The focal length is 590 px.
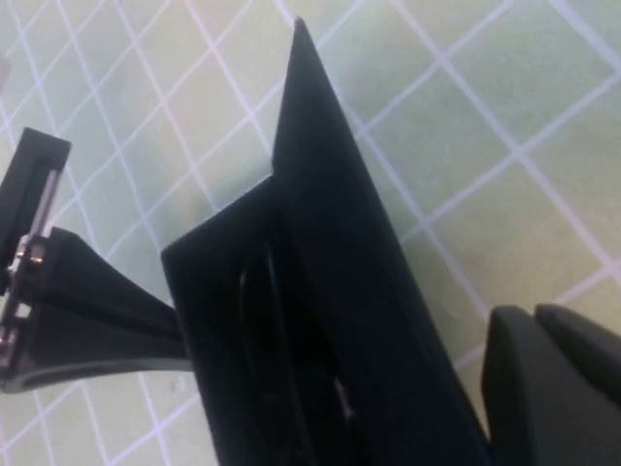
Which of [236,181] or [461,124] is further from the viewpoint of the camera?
[236,181]

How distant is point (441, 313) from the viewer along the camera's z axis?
23.7 cm

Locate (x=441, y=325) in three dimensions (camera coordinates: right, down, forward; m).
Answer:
(0.053, 0.032, 0.236)

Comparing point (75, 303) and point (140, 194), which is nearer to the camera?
point (75, 303)

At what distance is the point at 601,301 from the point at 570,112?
72mm

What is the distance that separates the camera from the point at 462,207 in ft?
0.786

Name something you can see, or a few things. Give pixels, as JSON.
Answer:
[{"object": "lid", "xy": [330, 252]}]

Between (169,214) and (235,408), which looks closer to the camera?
(235,408)

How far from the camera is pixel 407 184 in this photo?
0.255 metres

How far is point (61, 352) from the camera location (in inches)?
8.35

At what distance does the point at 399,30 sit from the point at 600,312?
0.495 ft

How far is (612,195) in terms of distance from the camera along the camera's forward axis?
21.0 centimetres

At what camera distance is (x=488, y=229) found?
0.232 m

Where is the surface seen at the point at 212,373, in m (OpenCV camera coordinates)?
(-0.036, 0.048, 0.223)

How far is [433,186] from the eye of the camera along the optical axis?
0.815ft

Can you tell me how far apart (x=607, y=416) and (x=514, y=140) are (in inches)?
6.78

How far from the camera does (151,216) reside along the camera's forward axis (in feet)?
1.126
